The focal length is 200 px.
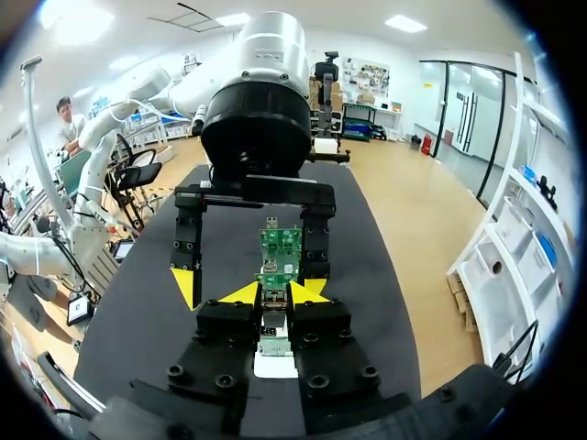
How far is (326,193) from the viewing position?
0.513 ft

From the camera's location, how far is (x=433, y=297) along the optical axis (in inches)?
37.85

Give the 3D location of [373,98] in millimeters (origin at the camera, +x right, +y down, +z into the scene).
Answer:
(1993, -2526, 3324)

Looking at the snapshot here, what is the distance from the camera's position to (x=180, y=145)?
3598 mm

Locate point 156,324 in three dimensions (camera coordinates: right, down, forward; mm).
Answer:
(-243, 214, 272)

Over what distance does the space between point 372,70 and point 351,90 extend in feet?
2.431

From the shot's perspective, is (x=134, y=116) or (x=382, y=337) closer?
(x=382, y=337)

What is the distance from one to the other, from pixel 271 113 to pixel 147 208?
7.295ft

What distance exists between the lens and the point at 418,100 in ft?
10.069

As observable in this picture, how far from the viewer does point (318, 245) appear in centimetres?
15.3

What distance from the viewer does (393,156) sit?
2.873 meters

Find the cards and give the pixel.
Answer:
[280,244]

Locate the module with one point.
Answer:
(273, 319)

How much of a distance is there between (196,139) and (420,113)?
16.959 feet

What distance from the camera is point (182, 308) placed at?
310 mm

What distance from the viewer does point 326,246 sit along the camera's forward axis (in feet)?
0.502

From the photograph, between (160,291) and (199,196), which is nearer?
(199,196)

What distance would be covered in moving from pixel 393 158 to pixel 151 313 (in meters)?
3.498
